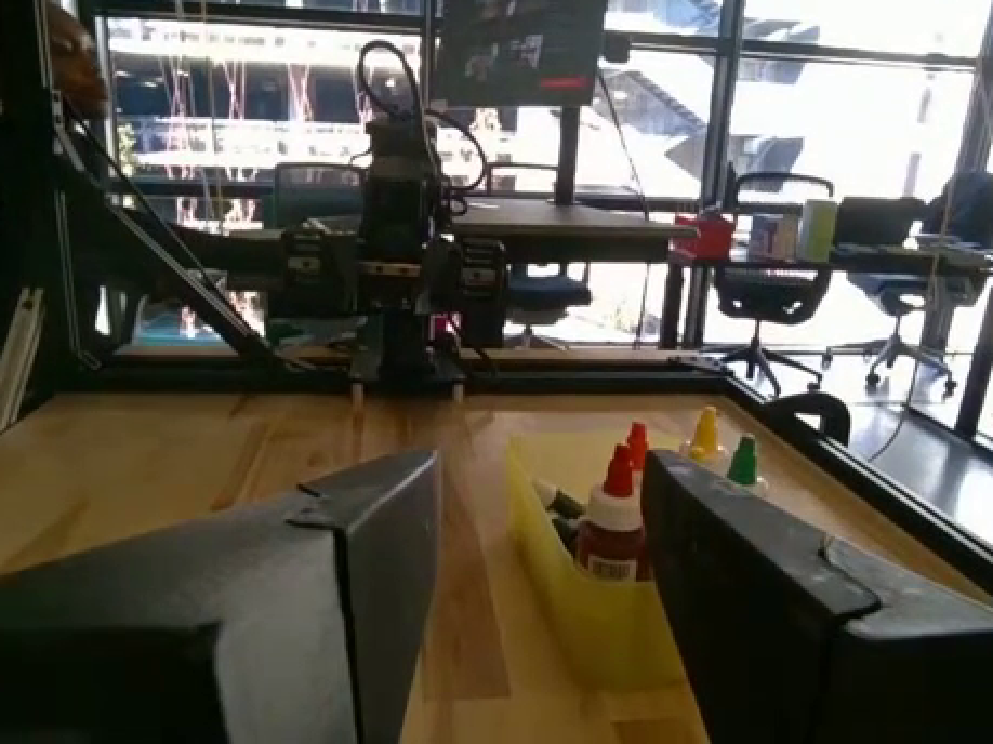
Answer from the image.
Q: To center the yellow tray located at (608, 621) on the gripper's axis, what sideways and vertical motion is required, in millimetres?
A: Move 48 mm to the right and 182 mm down.
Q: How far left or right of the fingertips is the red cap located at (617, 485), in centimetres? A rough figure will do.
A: 5 cm to the right or so.
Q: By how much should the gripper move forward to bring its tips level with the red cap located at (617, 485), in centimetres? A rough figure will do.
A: Close to 20 cm.
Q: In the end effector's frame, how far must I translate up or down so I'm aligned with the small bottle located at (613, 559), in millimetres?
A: Go 154 mm down.
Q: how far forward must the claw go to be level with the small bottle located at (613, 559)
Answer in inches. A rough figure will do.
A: 7 in along the approach axis.
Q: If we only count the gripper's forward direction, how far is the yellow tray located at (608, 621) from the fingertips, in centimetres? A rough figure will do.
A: Approx. 17 cm.
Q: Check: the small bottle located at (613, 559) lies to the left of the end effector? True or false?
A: False
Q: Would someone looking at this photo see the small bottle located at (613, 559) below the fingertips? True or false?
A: True.
